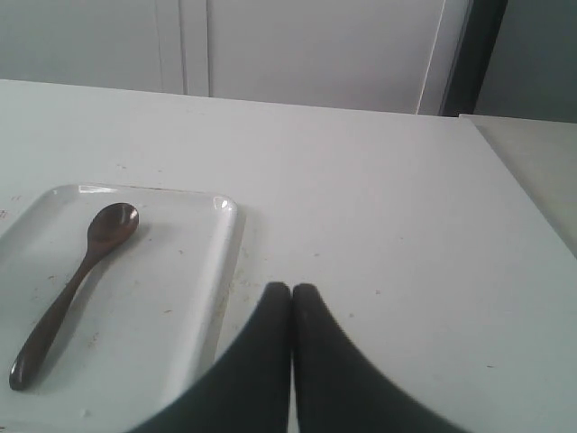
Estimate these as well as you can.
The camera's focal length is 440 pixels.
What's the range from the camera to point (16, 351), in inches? about 12.2 inches
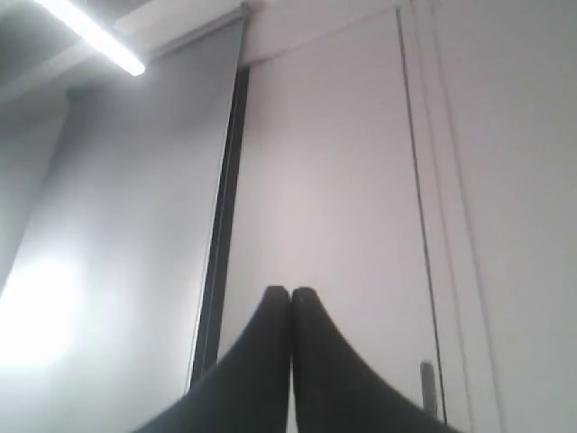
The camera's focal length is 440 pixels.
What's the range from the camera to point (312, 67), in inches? about 70.7 inches
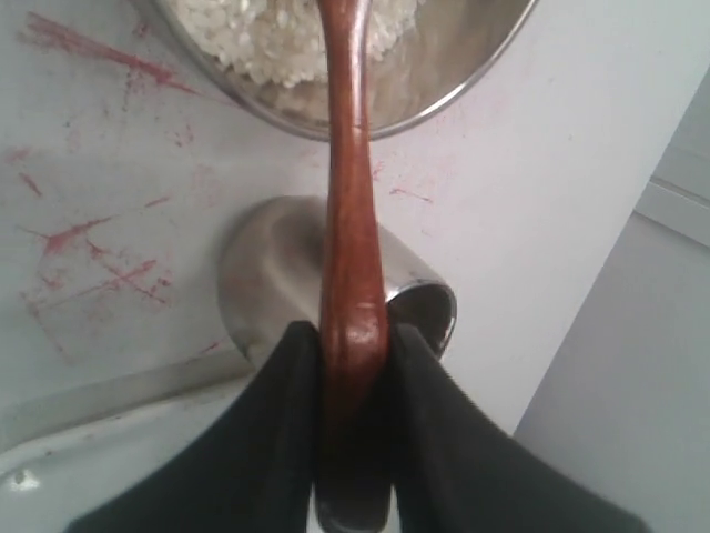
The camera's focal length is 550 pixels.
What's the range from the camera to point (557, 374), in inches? about 41.1 inches
